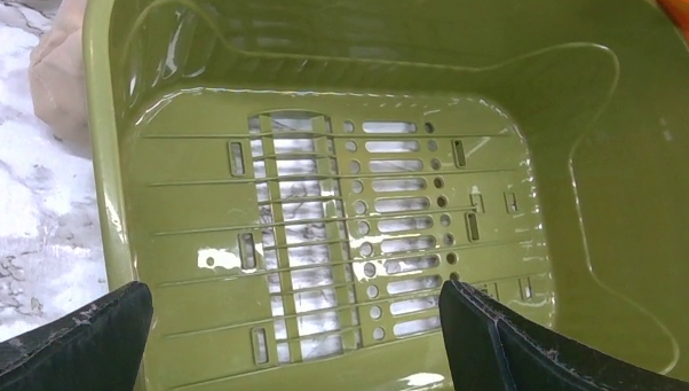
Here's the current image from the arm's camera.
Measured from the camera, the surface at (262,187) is 348 mm away.
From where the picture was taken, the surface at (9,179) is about 296 mm away.
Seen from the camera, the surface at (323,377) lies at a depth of 339 mm.
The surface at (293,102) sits 369 mm from the camera.
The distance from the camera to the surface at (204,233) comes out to 322 mm.
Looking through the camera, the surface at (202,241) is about 321 mm away.
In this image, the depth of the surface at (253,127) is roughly 353 mm.
